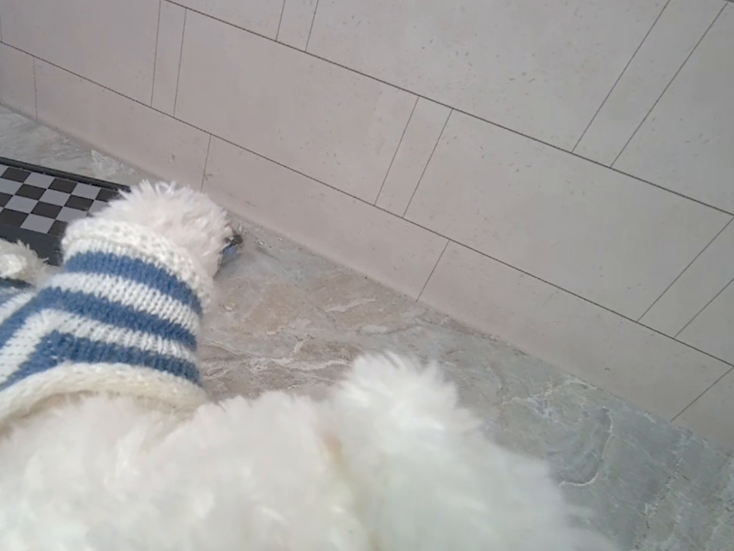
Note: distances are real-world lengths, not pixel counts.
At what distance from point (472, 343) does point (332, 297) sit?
171mm

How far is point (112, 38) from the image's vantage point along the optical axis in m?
0.666

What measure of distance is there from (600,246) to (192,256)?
0.559m

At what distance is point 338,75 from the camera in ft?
2.053

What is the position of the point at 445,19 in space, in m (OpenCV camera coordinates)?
(0.062, -0.228, 0.584)

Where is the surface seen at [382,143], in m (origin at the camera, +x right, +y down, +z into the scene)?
(0.007, -0.137, 0.645)

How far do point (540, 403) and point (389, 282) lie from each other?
222mm

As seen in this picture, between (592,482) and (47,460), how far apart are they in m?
0.542

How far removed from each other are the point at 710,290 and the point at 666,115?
6.84 inches

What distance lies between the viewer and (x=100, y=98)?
0.701 m

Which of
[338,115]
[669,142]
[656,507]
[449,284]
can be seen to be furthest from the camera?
[449,284]

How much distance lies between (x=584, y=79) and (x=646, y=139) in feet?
0.258

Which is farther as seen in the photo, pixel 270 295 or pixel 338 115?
pixel 338 115

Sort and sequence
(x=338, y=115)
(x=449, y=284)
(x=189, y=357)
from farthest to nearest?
1. (x=449, y=284)
2. (x=338, y=115)
3. (x=189, y=357)

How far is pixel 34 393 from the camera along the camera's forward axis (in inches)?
4.10

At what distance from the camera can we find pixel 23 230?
455 mm

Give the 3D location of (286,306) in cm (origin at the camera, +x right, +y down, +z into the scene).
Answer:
(-9.4, 3.4, 57.2)

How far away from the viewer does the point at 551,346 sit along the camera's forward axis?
690 mm

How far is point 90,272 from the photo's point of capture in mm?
132

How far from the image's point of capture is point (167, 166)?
0.717 meters

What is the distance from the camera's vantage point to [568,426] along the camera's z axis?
0.594 meters

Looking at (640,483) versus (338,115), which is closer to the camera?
(640,483)

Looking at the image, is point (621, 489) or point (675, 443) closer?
point (621, 489)
